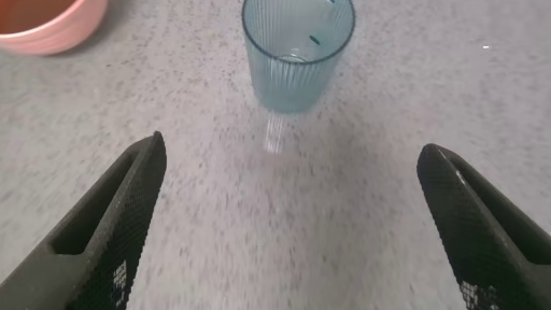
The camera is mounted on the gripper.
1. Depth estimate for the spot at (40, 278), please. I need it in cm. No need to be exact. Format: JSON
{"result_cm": 7}
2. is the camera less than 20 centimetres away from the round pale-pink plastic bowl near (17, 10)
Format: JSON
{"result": false}
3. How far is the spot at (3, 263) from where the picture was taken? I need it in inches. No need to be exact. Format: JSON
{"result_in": 12}
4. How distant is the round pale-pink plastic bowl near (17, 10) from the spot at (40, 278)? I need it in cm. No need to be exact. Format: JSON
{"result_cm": 40}
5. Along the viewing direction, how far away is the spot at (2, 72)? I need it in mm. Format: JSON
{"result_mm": 353}
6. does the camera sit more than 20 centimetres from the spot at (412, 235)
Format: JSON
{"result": true}
